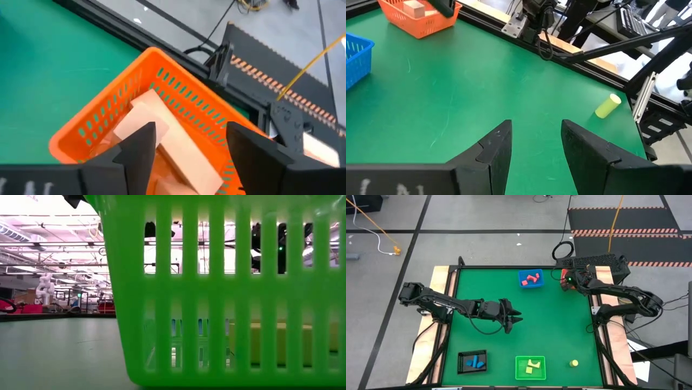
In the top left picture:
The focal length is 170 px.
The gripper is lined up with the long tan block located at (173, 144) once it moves 1 cm to the left and 4 cm down.
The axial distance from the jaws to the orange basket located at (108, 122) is 4 cm.
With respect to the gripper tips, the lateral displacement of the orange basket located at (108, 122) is 7 cm to the left.
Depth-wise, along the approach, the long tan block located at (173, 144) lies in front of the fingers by 5 cm.
